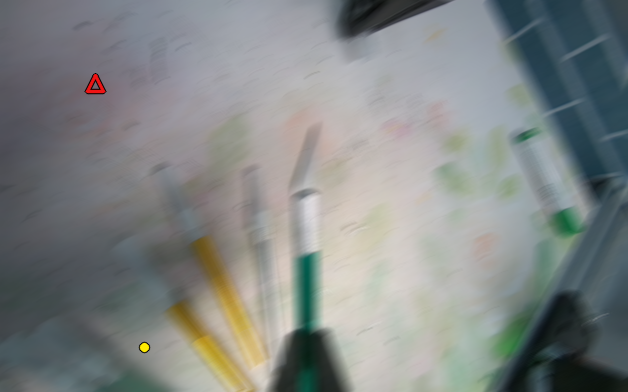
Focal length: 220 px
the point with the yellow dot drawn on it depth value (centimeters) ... 13.6
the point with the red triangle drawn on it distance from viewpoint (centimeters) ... 13.8
